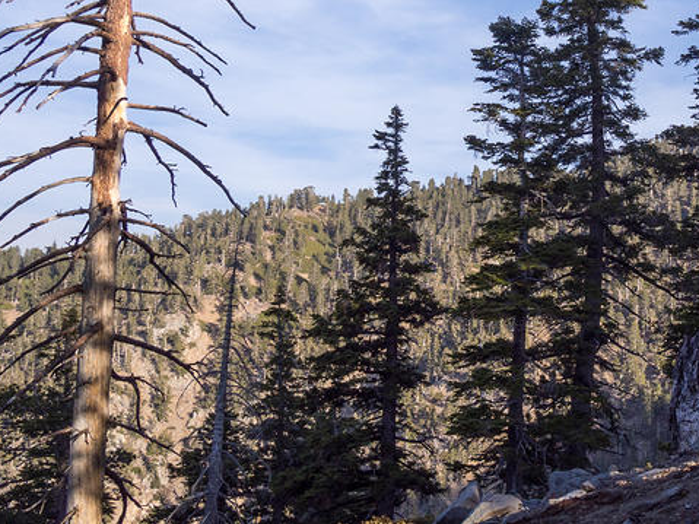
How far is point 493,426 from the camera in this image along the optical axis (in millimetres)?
22149

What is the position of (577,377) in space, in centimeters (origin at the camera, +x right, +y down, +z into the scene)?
(666, 334, 2379)

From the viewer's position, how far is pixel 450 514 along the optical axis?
509 inches

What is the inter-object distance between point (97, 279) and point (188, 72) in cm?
281

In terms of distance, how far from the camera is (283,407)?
31.5 metres

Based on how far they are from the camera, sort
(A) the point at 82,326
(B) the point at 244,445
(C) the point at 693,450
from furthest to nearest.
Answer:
(B) the point at 244,445 → (C) the point at 693,450 → (A) the point at 82,326

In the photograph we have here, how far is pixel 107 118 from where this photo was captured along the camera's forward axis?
35.0 feet

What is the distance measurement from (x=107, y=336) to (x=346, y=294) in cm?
1735

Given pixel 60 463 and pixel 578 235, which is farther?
pixel 60 463

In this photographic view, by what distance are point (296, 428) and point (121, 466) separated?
19.5 feet

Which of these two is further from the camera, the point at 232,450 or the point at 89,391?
the point at 232,450

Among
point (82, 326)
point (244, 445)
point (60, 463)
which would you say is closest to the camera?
point (82, 326)

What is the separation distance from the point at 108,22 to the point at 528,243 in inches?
579

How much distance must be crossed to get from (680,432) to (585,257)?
28.8 feet

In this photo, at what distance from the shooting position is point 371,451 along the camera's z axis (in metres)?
28.4

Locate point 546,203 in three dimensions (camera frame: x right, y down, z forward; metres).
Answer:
(6.06, -1.77, 24.64)

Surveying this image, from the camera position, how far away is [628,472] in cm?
1292

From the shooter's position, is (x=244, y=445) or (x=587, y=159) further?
(x=244, y=445)

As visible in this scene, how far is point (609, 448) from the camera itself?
23.3 meters

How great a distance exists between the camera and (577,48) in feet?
80.5

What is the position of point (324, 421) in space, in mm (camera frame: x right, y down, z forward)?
(-617, 5029, 28146)

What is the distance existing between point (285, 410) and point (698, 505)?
2325 centimetres

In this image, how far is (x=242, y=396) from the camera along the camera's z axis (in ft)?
119
